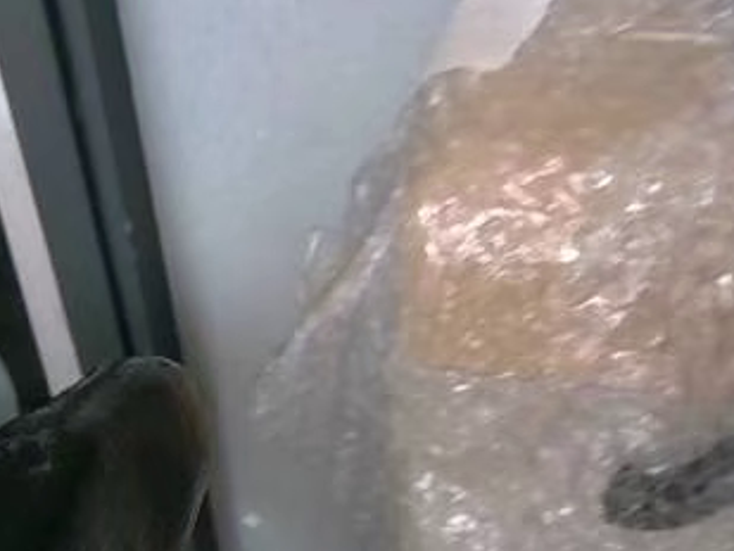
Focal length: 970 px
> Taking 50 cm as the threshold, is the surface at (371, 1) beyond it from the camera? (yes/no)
Yes
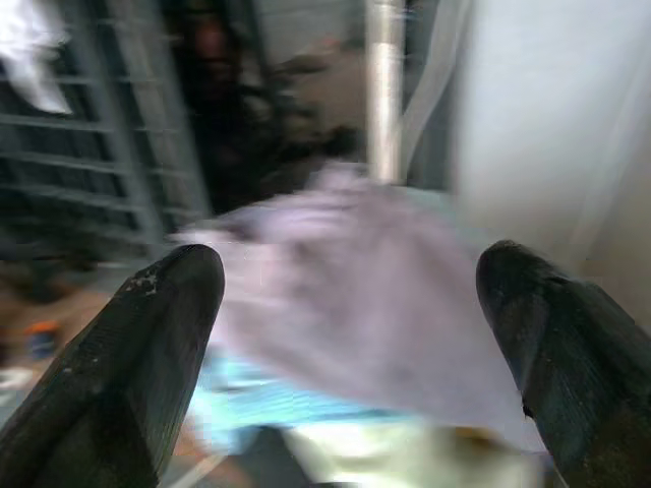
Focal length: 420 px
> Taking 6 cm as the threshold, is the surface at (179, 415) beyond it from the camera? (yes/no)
Yes
